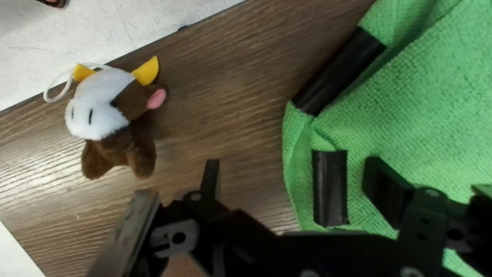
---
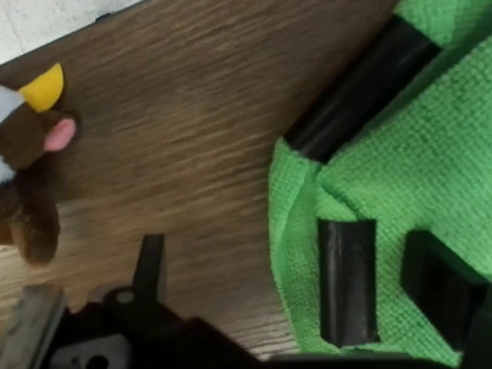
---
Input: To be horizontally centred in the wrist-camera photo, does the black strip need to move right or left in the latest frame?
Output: Left
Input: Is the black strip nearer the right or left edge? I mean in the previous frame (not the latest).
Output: Right
